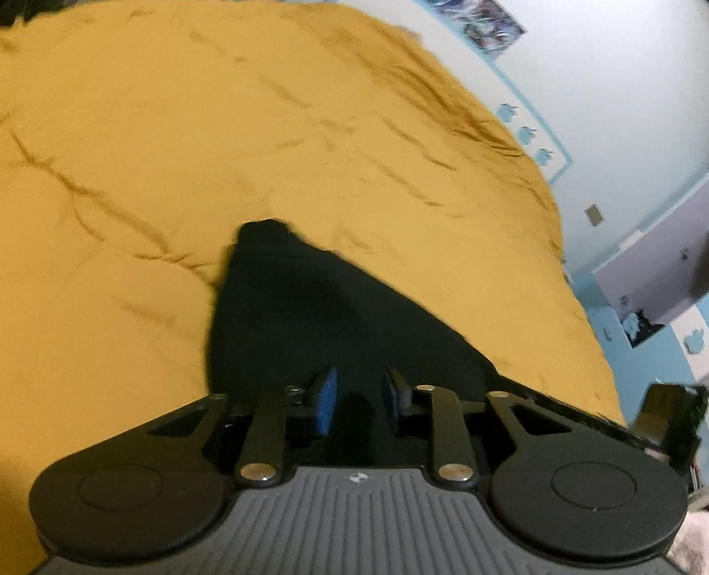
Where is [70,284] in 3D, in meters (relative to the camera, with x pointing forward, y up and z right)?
(0.104, 0.002, -0.118)

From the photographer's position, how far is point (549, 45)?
1.21m

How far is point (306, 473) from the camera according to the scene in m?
0.06

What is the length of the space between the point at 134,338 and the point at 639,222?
263.3 cm

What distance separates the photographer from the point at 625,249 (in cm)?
143.7

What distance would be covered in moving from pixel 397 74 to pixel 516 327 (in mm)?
1076

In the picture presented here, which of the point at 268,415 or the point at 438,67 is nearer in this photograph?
the point at 268,415

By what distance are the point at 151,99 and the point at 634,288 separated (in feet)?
7.74

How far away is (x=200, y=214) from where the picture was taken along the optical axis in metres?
0.18

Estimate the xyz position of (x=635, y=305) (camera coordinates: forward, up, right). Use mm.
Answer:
(1658, -108, 1853)

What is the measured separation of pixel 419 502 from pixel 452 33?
185.7cm

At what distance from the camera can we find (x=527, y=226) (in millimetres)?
1183

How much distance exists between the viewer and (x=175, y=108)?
219mm

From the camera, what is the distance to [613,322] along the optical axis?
160.7 cm

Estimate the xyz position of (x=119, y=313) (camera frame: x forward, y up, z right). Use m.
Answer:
(0.116, -0.010, -0.099)

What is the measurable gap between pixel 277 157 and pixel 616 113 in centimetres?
210.0

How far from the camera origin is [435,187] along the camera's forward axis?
586 millimetres

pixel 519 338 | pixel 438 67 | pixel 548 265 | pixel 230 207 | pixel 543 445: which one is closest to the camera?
pixel 543 445

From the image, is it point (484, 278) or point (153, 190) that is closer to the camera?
point (153, 190)

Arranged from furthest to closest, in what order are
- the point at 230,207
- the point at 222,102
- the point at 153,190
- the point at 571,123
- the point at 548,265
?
the point at 571,123
the point at 548,265
the point at 222,102
the point at 230,207
the point at 153,190

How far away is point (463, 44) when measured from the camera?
1310mm

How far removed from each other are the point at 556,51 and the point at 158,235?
6.566 feet

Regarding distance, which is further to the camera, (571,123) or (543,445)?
(571,123)
